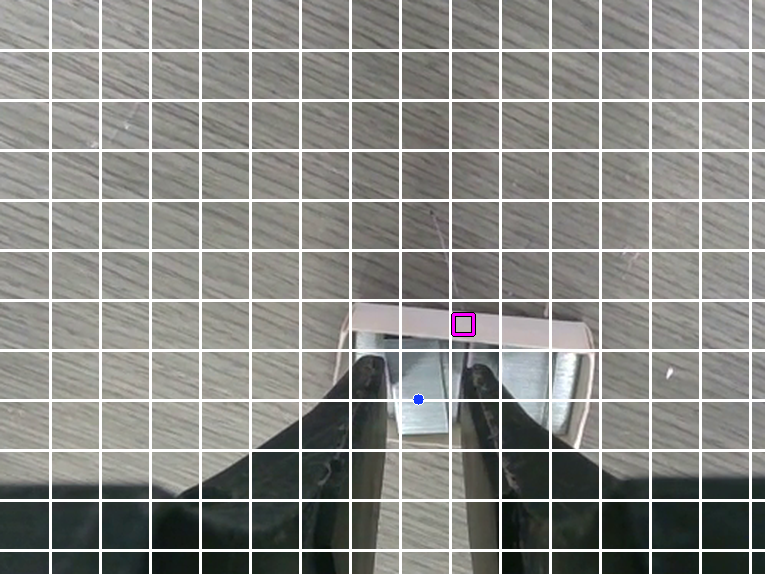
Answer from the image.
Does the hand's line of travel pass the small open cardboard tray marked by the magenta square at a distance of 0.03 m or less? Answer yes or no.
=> yes
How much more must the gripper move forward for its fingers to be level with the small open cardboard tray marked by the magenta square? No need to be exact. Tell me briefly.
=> About 0.01 m, forward only.
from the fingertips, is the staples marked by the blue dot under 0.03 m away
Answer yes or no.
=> yes
